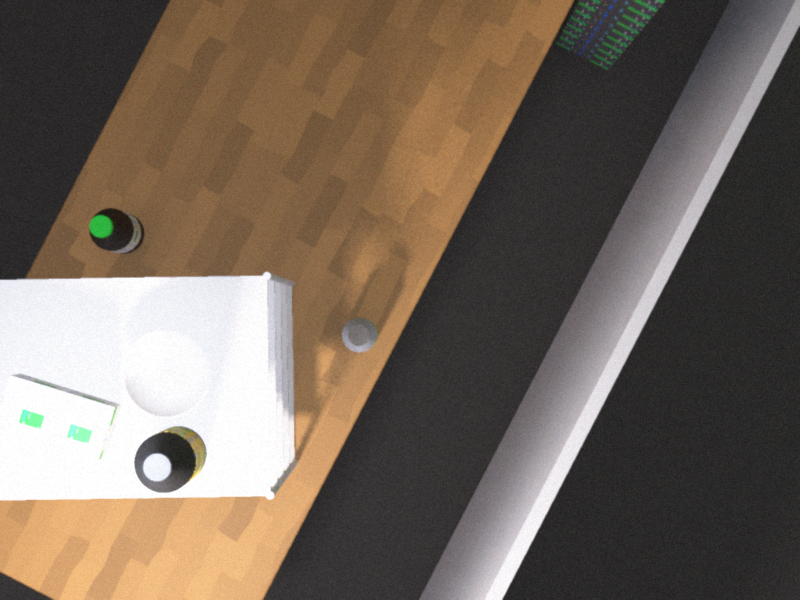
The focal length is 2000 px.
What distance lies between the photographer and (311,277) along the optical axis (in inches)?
115.97

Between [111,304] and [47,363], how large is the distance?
0.104 meters

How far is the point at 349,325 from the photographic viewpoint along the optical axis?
2.829 m

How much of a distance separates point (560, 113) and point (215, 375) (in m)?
1.537

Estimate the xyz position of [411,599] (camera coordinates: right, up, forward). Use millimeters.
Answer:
(22, -565, 3764)

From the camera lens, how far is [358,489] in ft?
12.357

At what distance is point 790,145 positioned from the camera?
12.373 ft

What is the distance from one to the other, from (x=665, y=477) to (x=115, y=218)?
1409 mm

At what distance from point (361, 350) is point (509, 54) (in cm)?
49.8

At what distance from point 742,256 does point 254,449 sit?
1.621 m

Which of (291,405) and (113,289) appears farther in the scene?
(291,405)

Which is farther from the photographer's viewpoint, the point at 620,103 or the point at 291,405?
the point at 620,103

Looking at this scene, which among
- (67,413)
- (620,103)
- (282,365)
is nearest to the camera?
(67,413)

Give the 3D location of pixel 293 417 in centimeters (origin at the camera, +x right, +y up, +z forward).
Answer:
(-15.7, -17.3, 293.5)

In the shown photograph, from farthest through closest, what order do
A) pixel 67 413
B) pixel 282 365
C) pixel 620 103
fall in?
pixel 620 103 → pixel 282 365 → pixel 67 413

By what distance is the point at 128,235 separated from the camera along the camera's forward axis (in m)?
2.802

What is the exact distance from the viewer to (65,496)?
2.397m

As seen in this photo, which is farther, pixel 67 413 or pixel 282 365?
pixel 282 365

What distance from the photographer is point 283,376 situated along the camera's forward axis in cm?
280.1

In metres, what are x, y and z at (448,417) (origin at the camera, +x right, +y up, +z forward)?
(0.092, -0.222, 3.768)

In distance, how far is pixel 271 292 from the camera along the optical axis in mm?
2533

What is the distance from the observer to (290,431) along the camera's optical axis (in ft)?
9.629

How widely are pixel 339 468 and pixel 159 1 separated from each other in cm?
94.6
